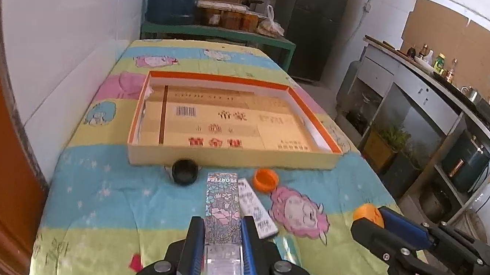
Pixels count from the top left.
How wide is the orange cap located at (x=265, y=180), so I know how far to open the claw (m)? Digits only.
0.032
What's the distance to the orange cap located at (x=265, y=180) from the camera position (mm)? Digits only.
278
